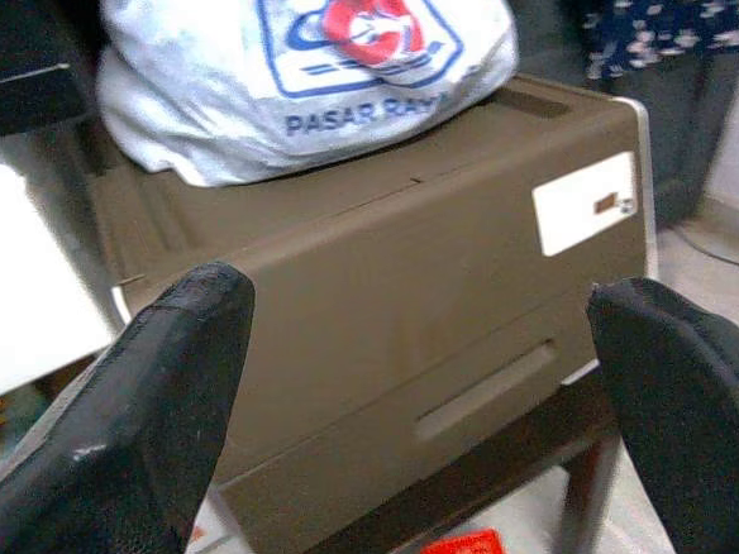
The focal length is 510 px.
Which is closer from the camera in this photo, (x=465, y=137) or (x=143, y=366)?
(x=143, y=366)

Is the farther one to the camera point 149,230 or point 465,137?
point 465,137

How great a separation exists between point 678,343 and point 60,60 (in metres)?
0.39

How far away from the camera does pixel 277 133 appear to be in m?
0.39

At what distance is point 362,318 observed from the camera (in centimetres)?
33.1

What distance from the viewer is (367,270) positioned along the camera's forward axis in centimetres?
32.5

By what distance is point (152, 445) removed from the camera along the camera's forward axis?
62 millimetres

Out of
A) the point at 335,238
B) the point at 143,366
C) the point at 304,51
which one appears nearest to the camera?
the point at 143,366

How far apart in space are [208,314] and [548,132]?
13.79 inches

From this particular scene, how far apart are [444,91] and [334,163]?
107 mm

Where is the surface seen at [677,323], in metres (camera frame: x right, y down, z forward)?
(0.045, 0.007, 0.075)

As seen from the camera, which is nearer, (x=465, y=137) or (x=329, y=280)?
(x=329, y=280)

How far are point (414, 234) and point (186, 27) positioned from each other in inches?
8.60

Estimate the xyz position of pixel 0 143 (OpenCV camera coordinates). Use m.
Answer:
(-0.252, -0.091, 0.357)

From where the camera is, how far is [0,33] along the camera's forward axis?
32.8 cm

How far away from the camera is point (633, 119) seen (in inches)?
15.63

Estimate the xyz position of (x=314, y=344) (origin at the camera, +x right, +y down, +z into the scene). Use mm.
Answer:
(-34, 42, 320)

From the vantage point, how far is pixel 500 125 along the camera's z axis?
1.396 ft

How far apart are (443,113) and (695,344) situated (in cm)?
40.4

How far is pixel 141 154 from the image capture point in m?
0.45

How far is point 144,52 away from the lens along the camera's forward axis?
393mm

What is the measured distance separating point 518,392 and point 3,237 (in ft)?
1.31

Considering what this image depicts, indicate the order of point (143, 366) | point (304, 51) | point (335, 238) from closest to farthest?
1. point (143, 366)
2. point (335, 238)
3. point (304, 51)
